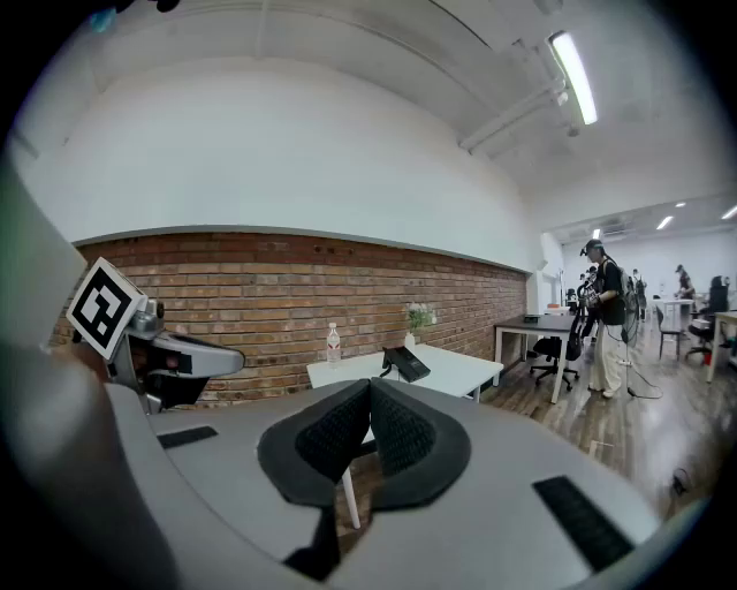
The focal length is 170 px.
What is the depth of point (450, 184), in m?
1.308
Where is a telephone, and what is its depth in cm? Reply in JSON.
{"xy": [400, 357], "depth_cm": 74.6}
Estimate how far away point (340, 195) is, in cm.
86.3
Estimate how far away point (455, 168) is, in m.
1.380
